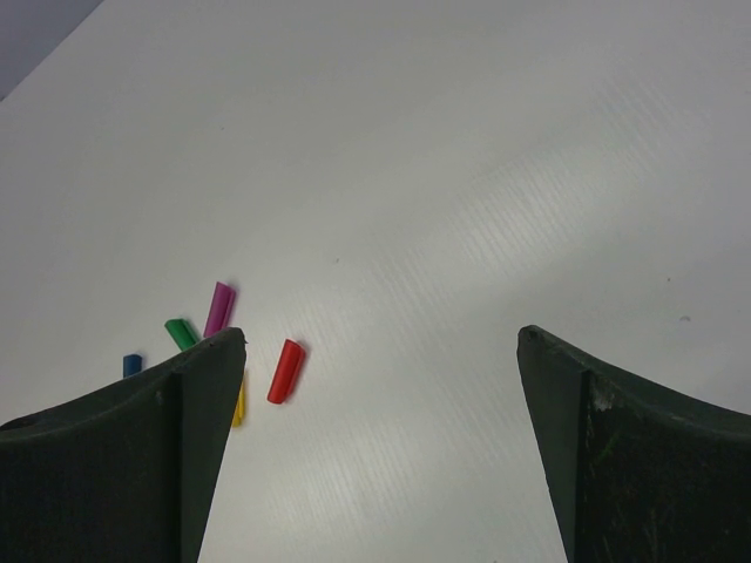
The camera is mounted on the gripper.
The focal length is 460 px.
How far back from the lens is the red cap at (293, 352)? Tell me briefly.
The red cap at (293, 352) sits 11.8 in from the camera.

Tell me how much farther the gripper must advance to line up with the purple cap at (223, 302). Use a full sentence.
The forward offset of the purple cap at (223, 302) from the gripper's fingertips along the approach axis is 4.6 in.

Right or left: which way to slide the gripper toward the purple cap at (223, 302)? Use a full sentence.
Measured against the claw, the purple cap at (223, 302) lies left.

lateral offset of the red cap at (293, 352) from the gripper fingers? Use a full sentence.
I need to move sideways to line up with the red cap at (293, 352), and the move is 2.2 in left.

